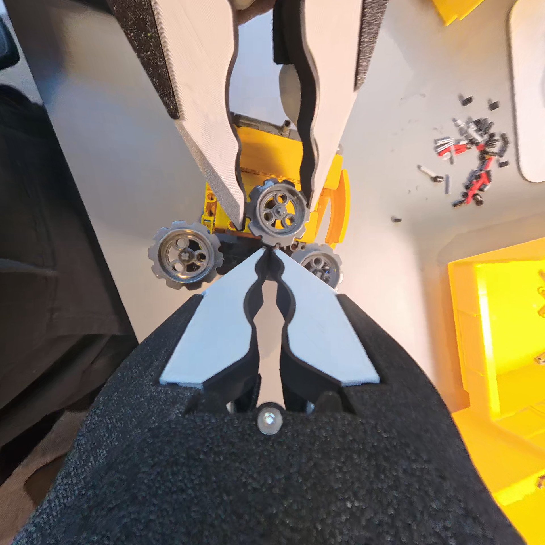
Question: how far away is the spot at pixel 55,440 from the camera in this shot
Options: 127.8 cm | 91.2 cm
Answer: 91.2 cm

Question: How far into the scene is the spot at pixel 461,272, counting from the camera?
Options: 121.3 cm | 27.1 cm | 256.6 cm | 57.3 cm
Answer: 27.1 cm

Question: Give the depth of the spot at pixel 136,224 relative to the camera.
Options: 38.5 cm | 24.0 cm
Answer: 24.0 cm

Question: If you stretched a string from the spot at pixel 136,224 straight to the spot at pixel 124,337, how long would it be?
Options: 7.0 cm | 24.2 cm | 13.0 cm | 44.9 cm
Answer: 13.0 cm

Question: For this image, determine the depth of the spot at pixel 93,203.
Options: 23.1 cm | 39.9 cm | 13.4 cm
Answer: 23.1 cm

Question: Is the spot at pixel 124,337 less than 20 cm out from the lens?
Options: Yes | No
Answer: No

